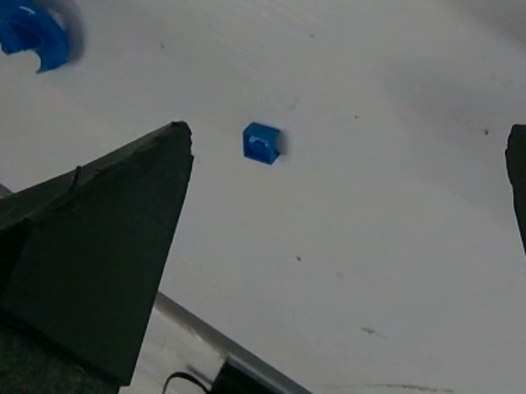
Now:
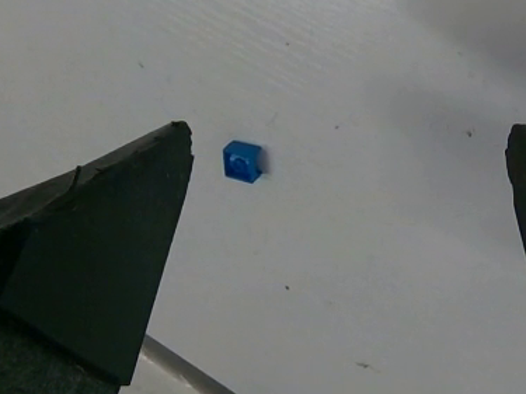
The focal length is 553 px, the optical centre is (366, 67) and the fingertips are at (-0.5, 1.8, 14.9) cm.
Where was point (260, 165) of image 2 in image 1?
[278, 147]
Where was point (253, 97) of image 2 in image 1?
[274, 83]
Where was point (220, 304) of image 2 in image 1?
[234, 270]
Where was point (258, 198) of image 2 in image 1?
[276, 177]
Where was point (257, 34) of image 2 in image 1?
[281, 24]
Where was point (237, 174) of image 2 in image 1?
[256, 155]
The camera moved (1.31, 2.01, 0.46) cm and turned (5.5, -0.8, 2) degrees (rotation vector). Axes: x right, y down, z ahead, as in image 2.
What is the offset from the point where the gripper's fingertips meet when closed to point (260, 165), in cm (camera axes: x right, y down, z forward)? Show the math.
Same point in image 1: (278, 147)
Lens distortion: small
Without the rotation = (278, 147) rotated by (-5.5, 0.8, -2) degrees = (288, 205)
Parallax in y = 205 − 165 = 40 px
Pixels from centre = 205 − 67 = 138 px
Depth = (focal length × move down − pixels from centre × move ahead) / parallax = (553 × 2.01 − 138 × 0.46) / 40 = (1111.53 − 63.48) / 40 = 1048.05 / 40 = 26.2 cm
Right of the camera = (x − centre x) × depth / focal length = (260 − 366) × 26.2 / 553 = -5.0 cm
Down from the camera = (y − centre y) × depth / focal length = (165 − 67) × 26.2 / 553 = 4.6 cm
Offset = (right, down, depth) − fingertips = (-5.0, 4.6, 26.2) − (-0.5, 1.8, 14.9) = (-4.5, 2.8, 11.3) cm
Between the fingers? no
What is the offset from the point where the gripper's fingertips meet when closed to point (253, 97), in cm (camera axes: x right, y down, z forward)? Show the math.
Same point in image 1: (274, 83)
Lens distortion: small
Without the rotation = (274, 83) rotated by (-5.5, 0.8, -2) degrees = (283, 139)
Parallax in y = 139 − 97 = 42 px
Pixels from centre = 139 − 67 = 72 px
Depth = (focal length × move down − pixels from centre × move ahead) / parallax = (553 × 2.01 − 72 × 0.46) / 42 = (1111.53 − 33.12) / 42 = 1078.41 / 42 = 25.7 cm
Right of the camera = (x − centre x) × depth / focal length = (253 − 366) × 25.7 / 553 = -5.3 cm
Down from the camera = (y − centre y) × depth / focal length = (97 − 67) × 25.7 / 553 = 1.4 cm
Offset = (right, down, depth) − fingertips = (-5.3, 1.4, 25.7) − (-0.5, 1.8, 14.9) = (-4.8, -0.4, 10.8) cm
Between the fingers? no
